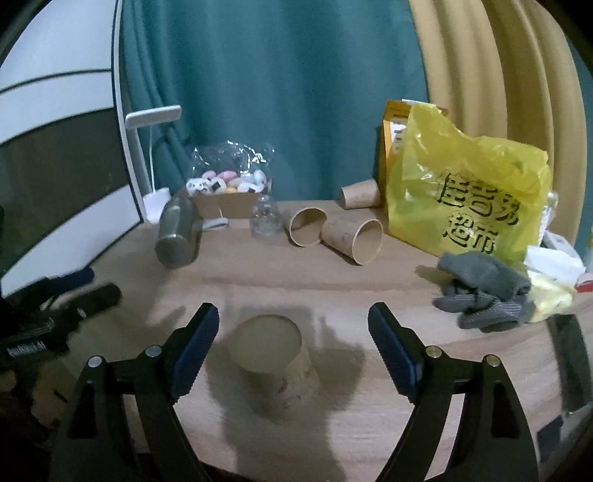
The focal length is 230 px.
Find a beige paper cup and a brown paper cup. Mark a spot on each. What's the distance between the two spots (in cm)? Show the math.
Beige paper cup: at (351, 240), depth ~ 31.7 cm
Brown paper cup: at (361, 194), depth ~ 49.4 cm
Difference in the image plane ~ 12.8 cm
Depth difference = 49.4 - 31.7 = 17.7 cm
Distance = sqrt(difference in the image plane**2 + depth difference**2) = sqrt(12.8**2 + 17.7**2) = 21.8 cm
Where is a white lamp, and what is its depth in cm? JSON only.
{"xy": [149, 118], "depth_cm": 40.7}
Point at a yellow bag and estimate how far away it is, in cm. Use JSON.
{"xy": [460, 193], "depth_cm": 30.0}
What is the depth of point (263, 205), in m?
0.428
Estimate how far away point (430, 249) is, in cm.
33.8
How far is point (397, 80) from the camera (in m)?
0.397
